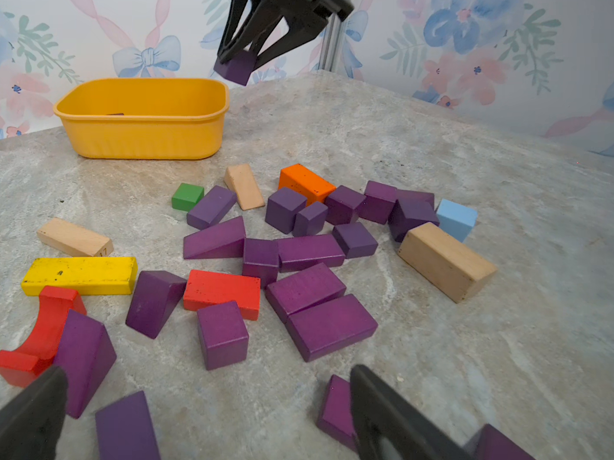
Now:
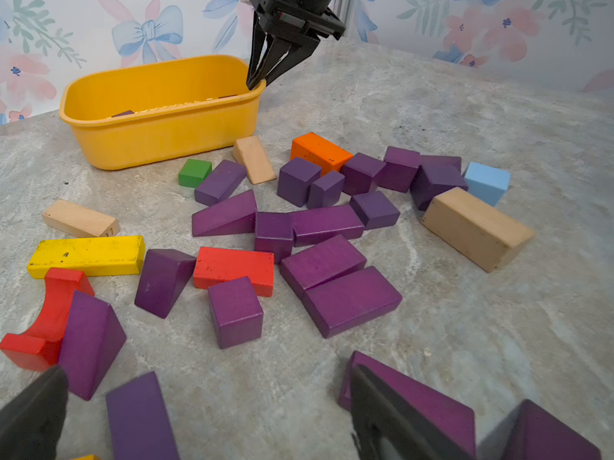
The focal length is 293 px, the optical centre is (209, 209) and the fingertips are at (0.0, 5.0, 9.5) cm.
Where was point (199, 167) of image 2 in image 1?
[192, 191]
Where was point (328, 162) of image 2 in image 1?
[312, 193]
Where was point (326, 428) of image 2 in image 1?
[305, 449]
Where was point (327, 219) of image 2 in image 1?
[310, 247]
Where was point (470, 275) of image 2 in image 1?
[440, 305]
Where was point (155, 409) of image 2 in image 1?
[143, 426]
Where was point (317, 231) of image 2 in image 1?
[301, 259]
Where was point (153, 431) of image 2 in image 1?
[140, 449]
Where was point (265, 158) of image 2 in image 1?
[254, 185]
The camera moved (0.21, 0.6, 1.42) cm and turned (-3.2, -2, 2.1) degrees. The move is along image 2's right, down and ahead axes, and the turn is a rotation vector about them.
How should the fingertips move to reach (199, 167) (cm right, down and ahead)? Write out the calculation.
Same point in image 1: (192, 191)
Lens distortion: small
Without the rotation = (192, 191) rotated by (3.2, 2, -2.1) degrees = (201, 175)
Parallax in y = 175 − 167 = 8 px, too small to triangulate
Depth ≈ 32.2 cm
Right of the camera ≈ -1.1 cm
Down from the camera ≈ -4.4 cm
Offset = (right, down, depth) − fingertips = (-1.1, -4.4, 32.2) − (0.0, 5.0, 9.5) = (-1.1, -9.4, 22.7) cm
Would the fingertips close on that exact spot? no
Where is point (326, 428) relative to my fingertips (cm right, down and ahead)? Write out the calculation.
Same point in image 1: (305, 449)
Lens distortion: small
Without the rotation = (305, 449) rotated by (3.2, 2, -2.1) degrees = (320, 422)
Parallax in x = 320 − 326 = -6 px, too small to triangulate
Depth ≈ 16.0 cm
Right of the camera ≈ 6.4 cm
Down from the camera ≈ 11.2 cm
Offset = (right, down, depth) − fingertips = (6.4, 11.2, 16.0) − (0.0, 5.0, 9.5) = (6.4, 6.2, 6.5) cm
Would the fingertips close on that exact spot? no
